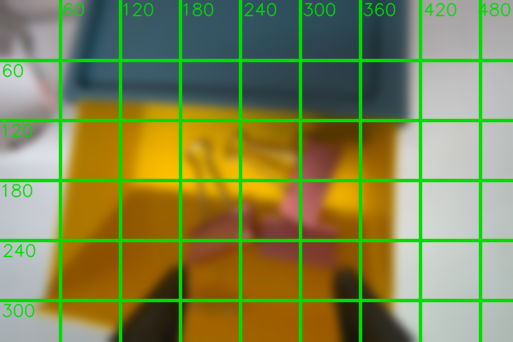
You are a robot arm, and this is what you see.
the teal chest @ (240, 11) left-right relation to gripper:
Left.
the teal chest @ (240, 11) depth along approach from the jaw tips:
8.1cm.
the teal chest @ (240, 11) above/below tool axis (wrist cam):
Up 8.7cm.
